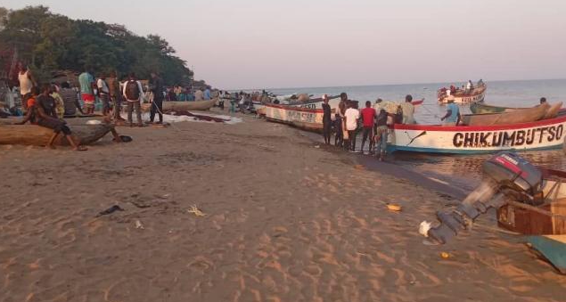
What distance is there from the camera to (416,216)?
6.19 meters

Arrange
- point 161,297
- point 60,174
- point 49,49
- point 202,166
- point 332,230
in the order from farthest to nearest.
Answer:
point 49,49 → point 202,166 → point 60,174 → point 332,230 → point 161,297

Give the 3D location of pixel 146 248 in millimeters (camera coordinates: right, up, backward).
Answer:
(-1470, -1058, -4544)

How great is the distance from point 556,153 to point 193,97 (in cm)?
2704

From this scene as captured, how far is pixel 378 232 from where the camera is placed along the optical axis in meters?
5.46

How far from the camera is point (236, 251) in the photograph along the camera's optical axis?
4647 mm

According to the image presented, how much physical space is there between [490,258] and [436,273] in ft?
2.77

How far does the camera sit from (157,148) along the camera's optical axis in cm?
1022

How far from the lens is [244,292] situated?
3.81 metres

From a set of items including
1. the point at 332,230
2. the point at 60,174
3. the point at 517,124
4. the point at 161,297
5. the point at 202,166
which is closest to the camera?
the point at 161,297

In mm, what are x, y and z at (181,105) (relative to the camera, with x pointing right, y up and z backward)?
(-5886, 2647, -24181)

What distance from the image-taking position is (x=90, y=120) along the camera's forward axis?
13.1 meters

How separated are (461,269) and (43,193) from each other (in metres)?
5.63

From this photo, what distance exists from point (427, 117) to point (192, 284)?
1271 inches

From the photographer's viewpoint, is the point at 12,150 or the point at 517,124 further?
the point at 517,124

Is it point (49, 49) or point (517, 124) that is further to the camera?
point (49, 49)

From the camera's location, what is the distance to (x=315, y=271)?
430cm

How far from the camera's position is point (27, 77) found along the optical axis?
12003mm

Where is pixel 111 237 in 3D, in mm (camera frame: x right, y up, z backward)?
(-1921, -971, -4746)

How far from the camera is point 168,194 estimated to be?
645 cm

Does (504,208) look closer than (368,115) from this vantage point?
Yes

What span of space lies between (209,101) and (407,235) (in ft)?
73.2

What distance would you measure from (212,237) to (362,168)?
612 centimetres
